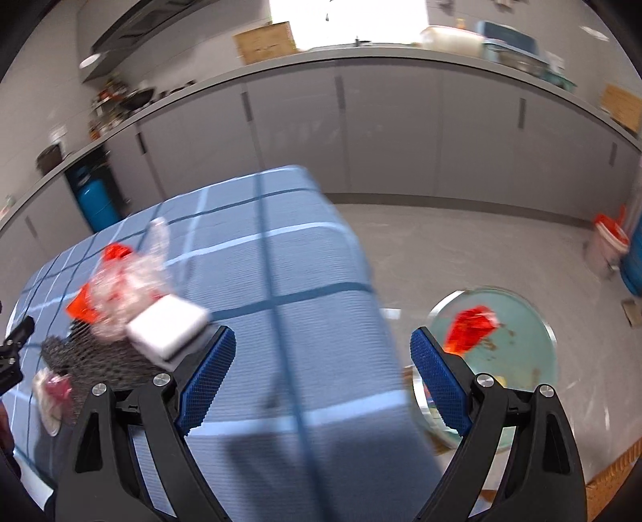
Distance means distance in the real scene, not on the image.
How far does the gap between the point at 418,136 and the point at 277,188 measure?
0.840 m

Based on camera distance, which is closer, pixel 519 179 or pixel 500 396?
pixel 500 396

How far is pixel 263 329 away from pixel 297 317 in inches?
1.16

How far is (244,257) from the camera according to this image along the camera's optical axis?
0.853 feet

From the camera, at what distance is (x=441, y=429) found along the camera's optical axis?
198 millimetres

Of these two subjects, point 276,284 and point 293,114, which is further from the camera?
point 293,114

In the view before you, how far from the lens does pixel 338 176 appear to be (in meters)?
1.138

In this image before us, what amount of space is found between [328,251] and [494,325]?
253 mm

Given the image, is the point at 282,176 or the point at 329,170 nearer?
the point at 282,176

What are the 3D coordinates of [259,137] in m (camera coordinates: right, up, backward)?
(-0.300, 0.603, -1.049)

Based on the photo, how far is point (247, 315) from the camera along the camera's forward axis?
0.666ft

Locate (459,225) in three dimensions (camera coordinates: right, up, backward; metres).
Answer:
(0.647, 0.178, -1.032)

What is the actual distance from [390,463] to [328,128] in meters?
1.120

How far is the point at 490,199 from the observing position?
1.017m

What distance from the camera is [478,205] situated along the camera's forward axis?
1.061 meters

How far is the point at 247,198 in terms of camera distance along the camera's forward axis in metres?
0.362

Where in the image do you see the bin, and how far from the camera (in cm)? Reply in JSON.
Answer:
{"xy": [518, 321], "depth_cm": 27.9}

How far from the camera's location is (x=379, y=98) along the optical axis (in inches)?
32.74
